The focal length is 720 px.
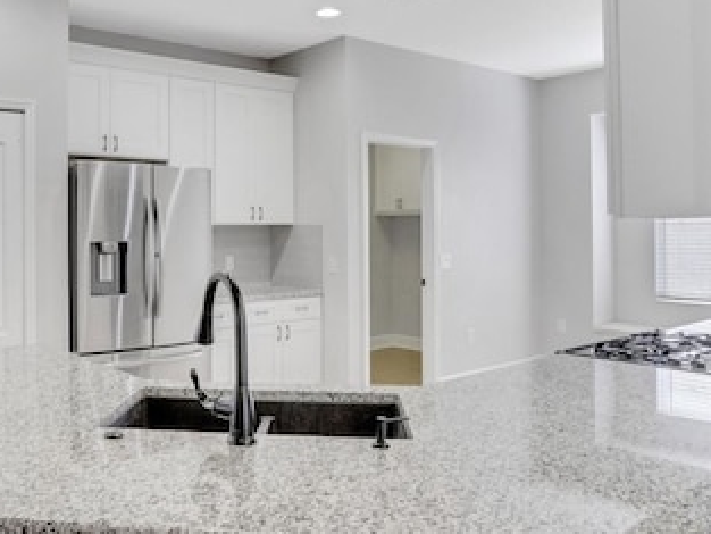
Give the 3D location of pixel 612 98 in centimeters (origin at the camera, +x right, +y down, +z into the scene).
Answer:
(67, -46, 203)

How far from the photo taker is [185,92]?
4.62m

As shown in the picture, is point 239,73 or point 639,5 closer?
point 639,5

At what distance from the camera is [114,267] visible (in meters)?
3.77

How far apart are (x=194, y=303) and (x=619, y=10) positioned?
288 cm

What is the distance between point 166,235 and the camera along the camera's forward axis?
400 centimetres

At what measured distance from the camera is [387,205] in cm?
826

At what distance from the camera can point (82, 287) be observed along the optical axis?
3.64 m

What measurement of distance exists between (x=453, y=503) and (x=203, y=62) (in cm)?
442

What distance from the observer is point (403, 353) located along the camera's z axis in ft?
26.3

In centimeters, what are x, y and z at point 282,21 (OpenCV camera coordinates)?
(-47, -158, 450)

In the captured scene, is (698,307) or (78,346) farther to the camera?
(698,307)

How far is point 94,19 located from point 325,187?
6.36 ft

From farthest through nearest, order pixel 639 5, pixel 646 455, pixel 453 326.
1. pixel 453 326
2. pixel 639 5
3. pixel 646 455

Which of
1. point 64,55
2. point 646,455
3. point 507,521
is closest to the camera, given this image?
point 507,521

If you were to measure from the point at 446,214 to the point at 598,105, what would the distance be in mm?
1644

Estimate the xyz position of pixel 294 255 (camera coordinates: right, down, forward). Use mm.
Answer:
(-478, -92, 5368)

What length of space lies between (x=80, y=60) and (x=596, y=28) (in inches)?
132

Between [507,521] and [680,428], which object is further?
[680,428]

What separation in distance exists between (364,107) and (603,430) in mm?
3818

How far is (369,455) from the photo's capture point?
1.37m

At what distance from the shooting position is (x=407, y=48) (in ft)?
17.7

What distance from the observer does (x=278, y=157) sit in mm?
5237
